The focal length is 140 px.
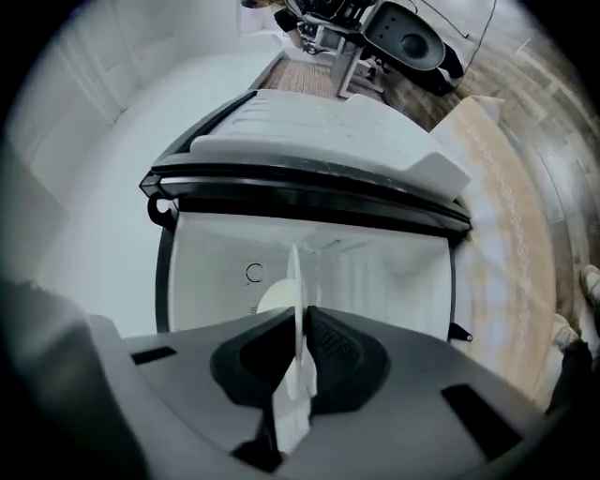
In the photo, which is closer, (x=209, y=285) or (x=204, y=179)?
(x=204, y=179)

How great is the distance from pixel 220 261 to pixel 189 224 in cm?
13.7

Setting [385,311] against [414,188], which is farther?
[385,311]

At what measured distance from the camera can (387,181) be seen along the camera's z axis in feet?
0.41

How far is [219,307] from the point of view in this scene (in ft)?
0.81

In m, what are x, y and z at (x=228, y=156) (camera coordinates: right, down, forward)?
(-0.058, -0.067, 0.096)

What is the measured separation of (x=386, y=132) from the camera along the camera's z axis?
258 mm

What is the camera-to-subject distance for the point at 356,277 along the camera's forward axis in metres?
0.33

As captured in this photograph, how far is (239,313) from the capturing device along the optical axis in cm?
29.1

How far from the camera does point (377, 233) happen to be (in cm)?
17.3

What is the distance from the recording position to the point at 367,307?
31.7 centimetres

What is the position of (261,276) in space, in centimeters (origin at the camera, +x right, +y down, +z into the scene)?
(-9.5, 8.5, 32.3)

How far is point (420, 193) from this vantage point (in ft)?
0.44

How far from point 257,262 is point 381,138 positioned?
1.270ft

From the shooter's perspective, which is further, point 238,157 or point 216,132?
point 216,132

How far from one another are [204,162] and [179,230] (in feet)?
0.27

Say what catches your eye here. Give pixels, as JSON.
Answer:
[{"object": "plate", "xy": [292, 280]}]

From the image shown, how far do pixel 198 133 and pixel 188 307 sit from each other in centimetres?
20.2
